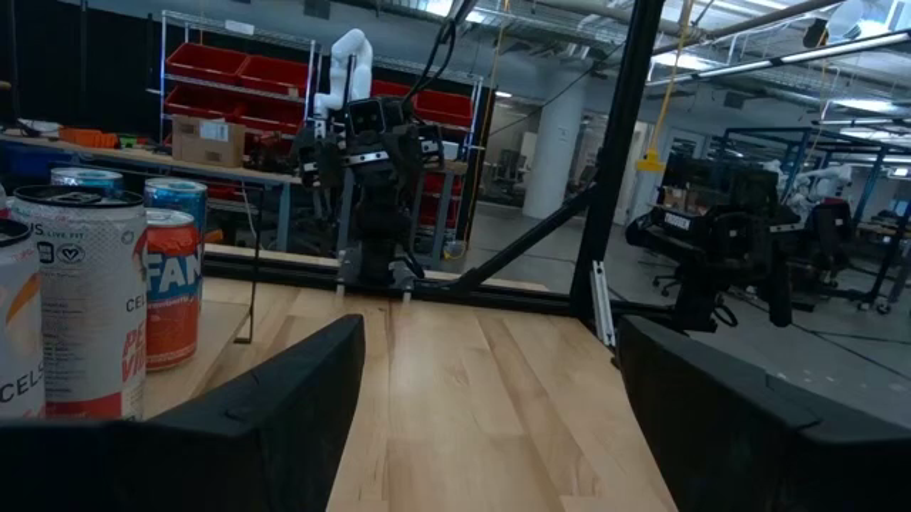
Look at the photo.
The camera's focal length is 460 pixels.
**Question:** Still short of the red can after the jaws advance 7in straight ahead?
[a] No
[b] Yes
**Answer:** b

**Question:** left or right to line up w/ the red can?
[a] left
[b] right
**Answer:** a

